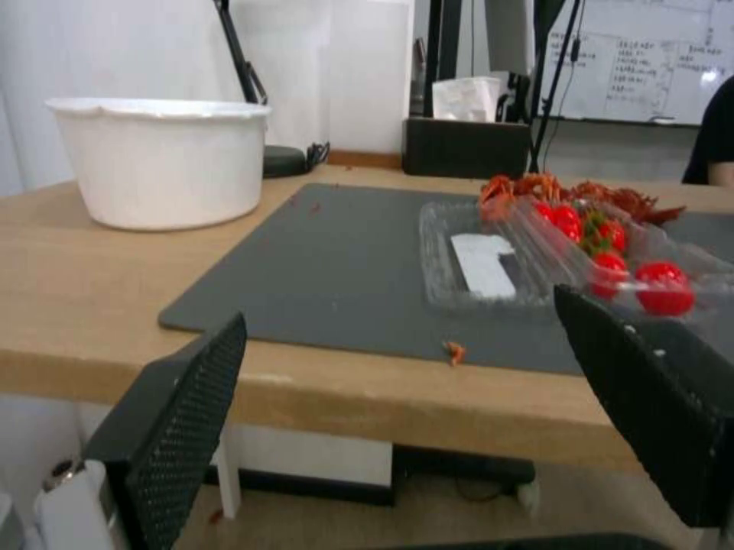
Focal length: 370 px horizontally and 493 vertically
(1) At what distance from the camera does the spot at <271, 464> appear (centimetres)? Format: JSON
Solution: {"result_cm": 111.4}
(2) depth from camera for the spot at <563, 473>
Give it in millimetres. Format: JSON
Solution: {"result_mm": 1207}
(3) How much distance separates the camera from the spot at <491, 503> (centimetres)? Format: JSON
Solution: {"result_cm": 111.3}
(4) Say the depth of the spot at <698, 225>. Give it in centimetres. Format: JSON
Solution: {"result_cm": 50.5}
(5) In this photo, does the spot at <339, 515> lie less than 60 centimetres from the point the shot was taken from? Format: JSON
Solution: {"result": false}
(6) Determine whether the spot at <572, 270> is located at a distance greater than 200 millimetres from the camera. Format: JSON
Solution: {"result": true}
